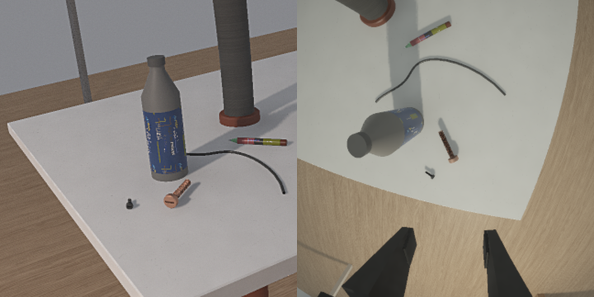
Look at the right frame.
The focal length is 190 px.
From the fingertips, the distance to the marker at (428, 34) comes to 384 mm.
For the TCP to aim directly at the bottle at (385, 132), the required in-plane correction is 100 mm left and 34 mm up.
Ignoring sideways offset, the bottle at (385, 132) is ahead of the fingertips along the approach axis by 147 mm.
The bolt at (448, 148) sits 305 mm from the gripper's fingertips.
